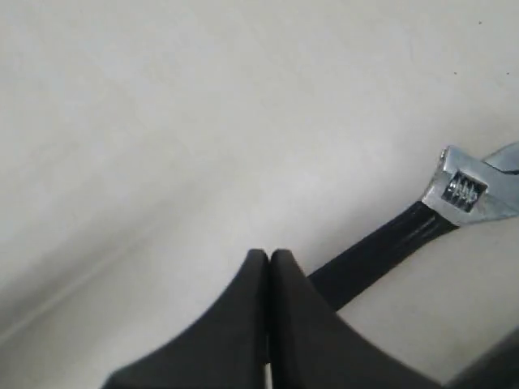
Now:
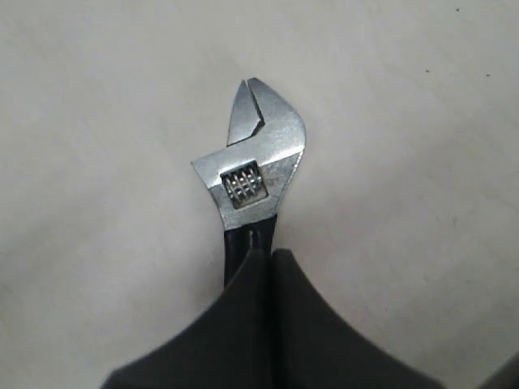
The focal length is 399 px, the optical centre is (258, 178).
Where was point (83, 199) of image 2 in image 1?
[197, 175]
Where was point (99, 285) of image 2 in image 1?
[209, 238]
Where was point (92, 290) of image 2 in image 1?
[205, 241]
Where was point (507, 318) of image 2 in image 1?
out of view
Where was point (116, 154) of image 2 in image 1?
[220, 141]
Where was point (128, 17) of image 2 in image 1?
[229, 39]
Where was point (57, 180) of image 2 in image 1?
[180, 161]
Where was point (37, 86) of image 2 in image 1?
[165, 93]
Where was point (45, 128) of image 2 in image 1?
[171, 124]
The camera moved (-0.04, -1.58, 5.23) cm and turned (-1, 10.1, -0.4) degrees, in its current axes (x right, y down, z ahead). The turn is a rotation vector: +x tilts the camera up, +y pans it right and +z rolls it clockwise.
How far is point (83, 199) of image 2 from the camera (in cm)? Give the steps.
In image 1: (197, 175)
Lens distortion: small
Without the rotation = (197, 175) rotated by (1, -10.1, 0.4) degrees = (122, 167)
Shift in x = 122 - 83 = 39 px
Pixels from centre = 122 - 258 = -136 px
Depth = (focal length * move right - pixels from centre * move ahead) / shift = (399 * (-0.04) - (-136) * 5.23) / 39 = (-15.96 - (-711.28)) / 39 = 695.32 / 39 = 17.8 cm
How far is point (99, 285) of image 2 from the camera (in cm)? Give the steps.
In image 1: (209, 238)
Lens distortion: small
Without the rotation = (209, 238) rotated by (1, -10.1, 0.4) degrees = (135, 232)
Shift in y = 232 - 285 = -53 px
Pixels from centre = 232 - 178 = 54 px
Depth = (focal length * move down - pixels from centre * move ahead) / shift = (399 * (-1.58) - 54 * 5.23) / (-53) = (-630.42 - 282.42) / (-53) = -912.84 / (-53) = 17.2 cm
